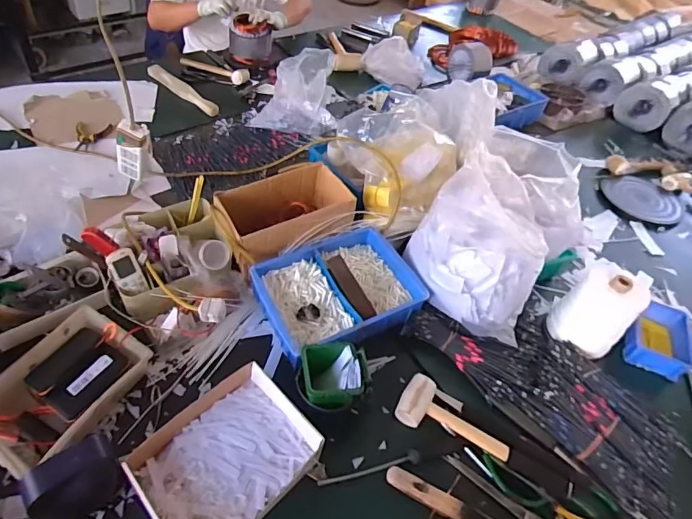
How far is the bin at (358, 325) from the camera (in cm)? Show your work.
Edge pixels: (273, 339), (423, 282)
Actual size: about 30.8 cm
Size in the image = sqrt((423 - 273)^2 + (339 - 282)^2) = 160 px
Focal length: about 460 px
Distance = focal length * actual size / size in the image = 460 * 30.8 / 160 = 88.5 cm
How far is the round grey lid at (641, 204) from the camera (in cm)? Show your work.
Edge pixels: (599, 185), (683, 213)
Actual size: about 23.7 cm
Size in the image = sqrt((683 - 599)^2 + (213 - 185)^2) = 89 px
Distance = focal length * actual size / size in the image = 460 * 23.7 / 89 = 122.5 cm
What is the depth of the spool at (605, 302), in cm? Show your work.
Edge pixels: (644, 272), (579, 350)
Actual size: about 18.7 cm
Size in the image = sqrt((644 - 579)^2 + (350 - 272)^2) = 102 px
Distance = focal length * actual size / size in the image = 460 * 18.7 / 102 = 84.3 cm
